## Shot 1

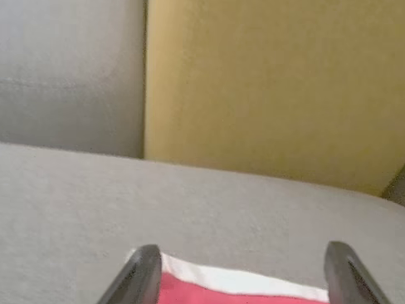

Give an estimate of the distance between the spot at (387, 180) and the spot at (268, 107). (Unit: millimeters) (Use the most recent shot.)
185 mm

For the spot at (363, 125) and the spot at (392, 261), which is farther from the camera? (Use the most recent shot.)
the spot at (363, 125)

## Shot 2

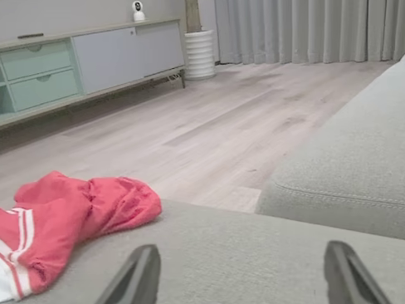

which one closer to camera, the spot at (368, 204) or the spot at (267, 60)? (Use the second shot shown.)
the spot at (368, 204)

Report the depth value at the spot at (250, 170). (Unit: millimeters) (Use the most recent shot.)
1550 mm

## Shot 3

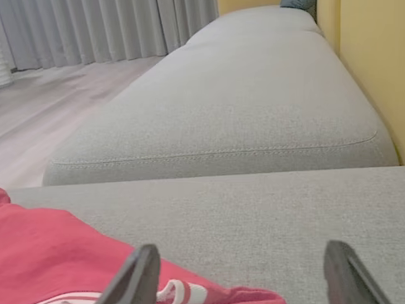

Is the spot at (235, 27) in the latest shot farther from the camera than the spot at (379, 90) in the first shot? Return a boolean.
true

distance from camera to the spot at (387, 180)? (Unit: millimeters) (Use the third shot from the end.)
468 mm

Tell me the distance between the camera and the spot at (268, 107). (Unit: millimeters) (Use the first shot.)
397 mm

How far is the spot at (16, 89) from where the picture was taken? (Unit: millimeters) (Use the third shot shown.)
3301 mm

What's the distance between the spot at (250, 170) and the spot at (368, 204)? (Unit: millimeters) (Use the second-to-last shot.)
1042 mm

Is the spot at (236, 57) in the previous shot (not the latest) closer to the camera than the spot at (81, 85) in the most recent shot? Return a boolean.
false

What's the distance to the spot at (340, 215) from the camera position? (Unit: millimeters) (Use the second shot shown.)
524 mm

